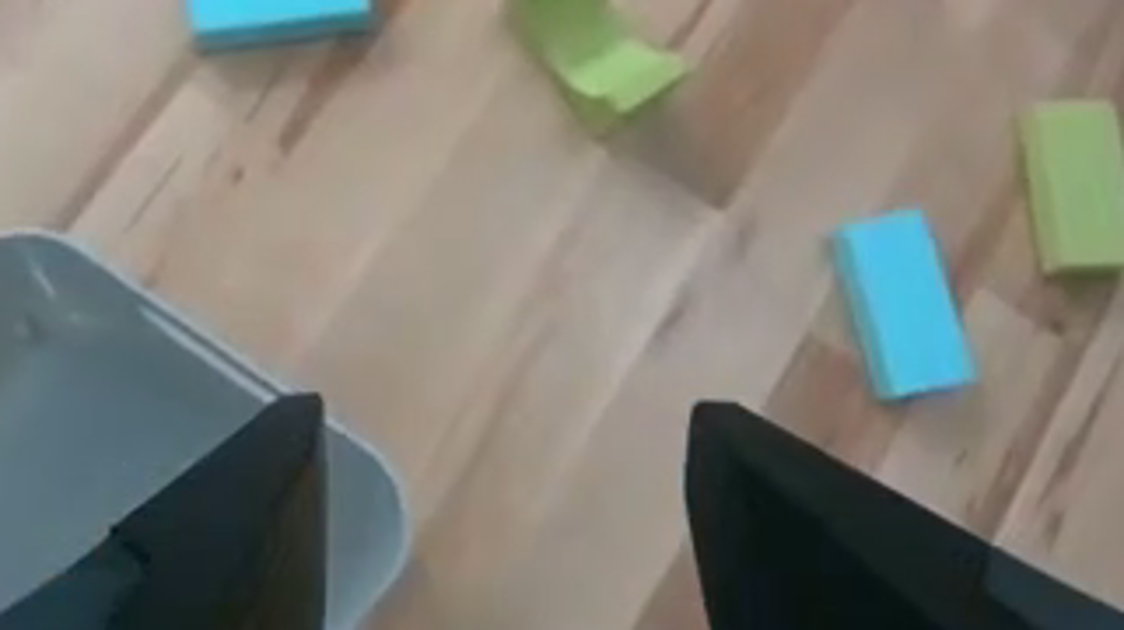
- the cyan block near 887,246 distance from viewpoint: 15 inches.
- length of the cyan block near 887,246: 2 inches.
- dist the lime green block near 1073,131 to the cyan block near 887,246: 3 inches.
